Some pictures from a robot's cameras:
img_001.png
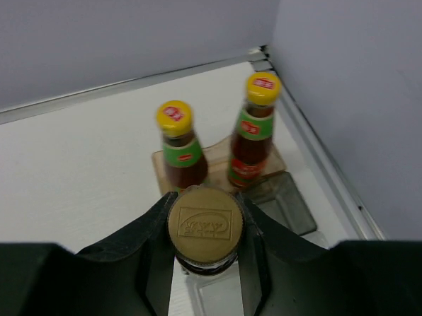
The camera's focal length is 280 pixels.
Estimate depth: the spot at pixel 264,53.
0.596 metres.
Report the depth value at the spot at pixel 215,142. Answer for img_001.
0.451 metres.
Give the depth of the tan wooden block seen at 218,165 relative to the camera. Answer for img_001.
0.421 metres.
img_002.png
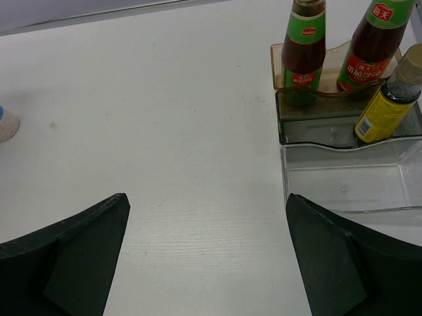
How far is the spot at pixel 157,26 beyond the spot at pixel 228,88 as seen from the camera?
0.092 metres.
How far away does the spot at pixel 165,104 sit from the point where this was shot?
0.471 metres.
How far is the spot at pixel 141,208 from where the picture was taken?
0.405 metres.
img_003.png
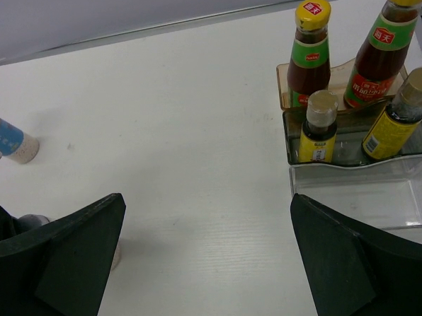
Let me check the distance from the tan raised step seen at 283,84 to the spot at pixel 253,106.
0.084 metres.
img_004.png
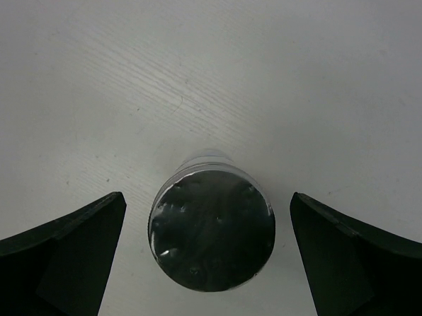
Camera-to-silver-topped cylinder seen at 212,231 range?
0.118 metres.
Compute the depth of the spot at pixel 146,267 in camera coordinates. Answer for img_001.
0.078 metres.
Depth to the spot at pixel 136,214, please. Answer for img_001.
0.393 metres.
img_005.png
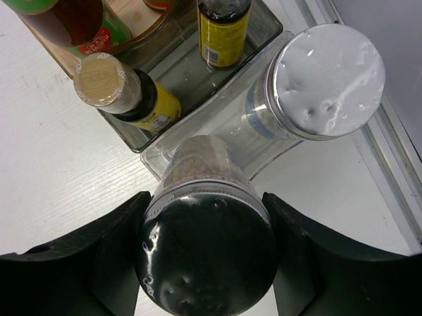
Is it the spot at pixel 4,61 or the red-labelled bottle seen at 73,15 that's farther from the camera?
The spot at pixel 4,61.
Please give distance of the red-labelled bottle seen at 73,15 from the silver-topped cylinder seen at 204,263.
0.181 metres.
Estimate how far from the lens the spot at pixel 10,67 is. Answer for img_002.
0.591 metres.
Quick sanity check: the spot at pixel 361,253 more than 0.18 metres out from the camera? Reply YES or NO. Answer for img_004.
NO.
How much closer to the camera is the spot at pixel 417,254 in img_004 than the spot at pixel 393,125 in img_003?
0.233 metres.
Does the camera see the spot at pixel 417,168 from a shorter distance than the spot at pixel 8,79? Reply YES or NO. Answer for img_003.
YES.
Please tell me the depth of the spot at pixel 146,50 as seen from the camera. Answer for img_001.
0.501 metres.
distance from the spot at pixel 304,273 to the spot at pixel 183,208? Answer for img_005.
0.043 metres.
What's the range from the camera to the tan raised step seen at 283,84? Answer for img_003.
0.388 metres.
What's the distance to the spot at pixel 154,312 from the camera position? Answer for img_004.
0.276 metres.
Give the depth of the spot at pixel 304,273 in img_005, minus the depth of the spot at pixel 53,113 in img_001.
-0.402 metres.
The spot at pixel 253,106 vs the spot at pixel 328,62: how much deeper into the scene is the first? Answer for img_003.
0.146 metres.
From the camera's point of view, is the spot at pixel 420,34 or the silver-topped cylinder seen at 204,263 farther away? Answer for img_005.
The spot at pixel 420,34.
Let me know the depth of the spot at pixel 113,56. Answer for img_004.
0.258 metres.
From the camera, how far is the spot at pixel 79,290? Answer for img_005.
0.069 metres.
